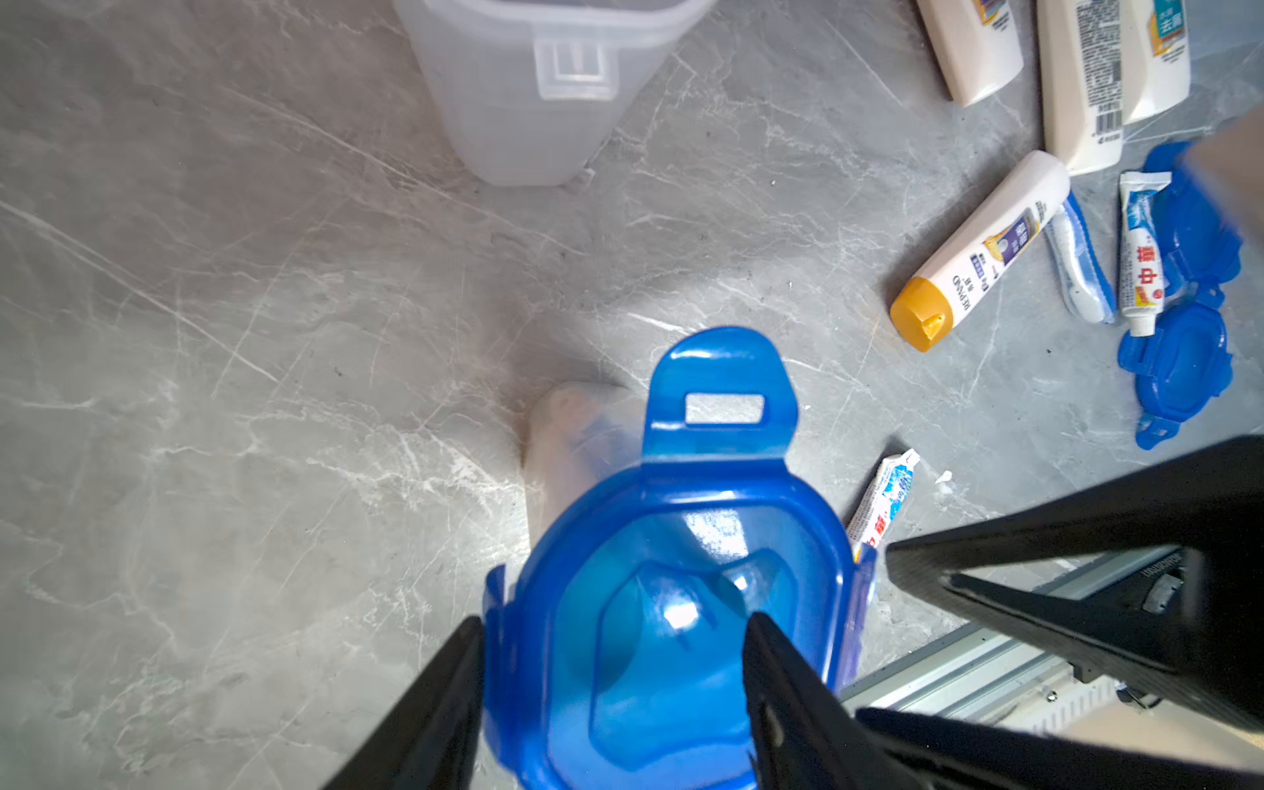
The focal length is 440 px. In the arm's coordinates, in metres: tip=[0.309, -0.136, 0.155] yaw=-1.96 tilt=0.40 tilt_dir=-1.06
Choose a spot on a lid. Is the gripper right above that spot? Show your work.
Lid: pixel (683, 519)
Where the gripper would land: (618, 638)
Error right in the image ≈ 0.013 m
Error up in the image ≈ 0.027 m
Image right, in the arm's axes = (cos(yaw), sin(yaw)) = (cos(-1.96), sin(-1.96)) = (-0.379, -0.925)
Image up, in the arm's axes = (-sin(yaw), cos(yaw)) = (0.925, -0.379)
Move = error right · image right + error up · image up = 0.013 · (-0.379, -0.925) + 0.027 · (0.925, -0.379) = (0.020, -0.022) m
New position = tip + move = (0.309, -0.136) + (0.020, -0.022) = (0.329, -0.158) m
Distance to move = √(0.020² + (-0.022)²) = 0.030 m
Lined up (within 0.02 m)? 0.030 ≥ 0.02, so no
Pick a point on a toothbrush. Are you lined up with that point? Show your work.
Toothbrush: pixel (1079, 272)
Where the gripper would land: (618, 638)
Error right in the image ≈ 0.348 m
Error up in the image ≈ 0.088 m
Image right, in the arm's axes = (cos(yaw), sin(yaw)) = (cos(-1.96), sin(-1.96)) = (-0.379, -0.925)
Image up, in the arm's axes = (-sin(yaw), cos(yaw)) = (0.925, -0.379)
Move = error right · image right + error up · image up = 0.348 · (-0.379, -0.925) + 0.088 · (0.925, -0.379) = (-0.050, -0.355) m
New position = tip + move = (0.309, -0.136) + (-0.050, -0.355) = (0.259, -0.491) m
Distance to move = √((-0.050)² + (-0.355)²) = 0.359 m
Lined up (within 0.02 m)? 0.359 ≥ 0.02, so no
